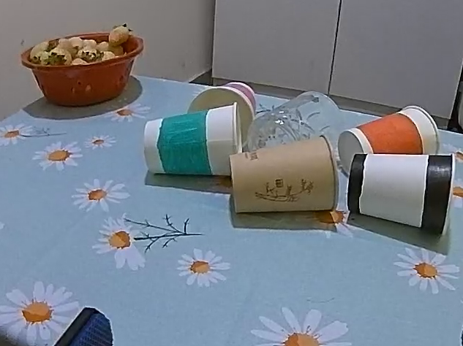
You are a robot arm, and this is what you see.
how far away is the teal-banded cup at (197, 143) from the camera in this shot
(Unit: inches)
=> 16.2
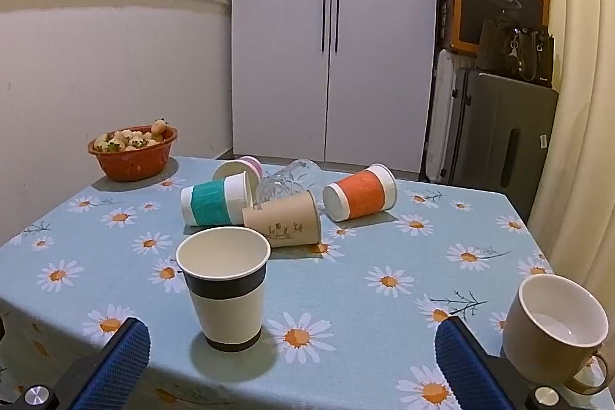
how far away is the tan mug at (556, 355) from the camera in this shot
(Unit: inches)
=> 8.2
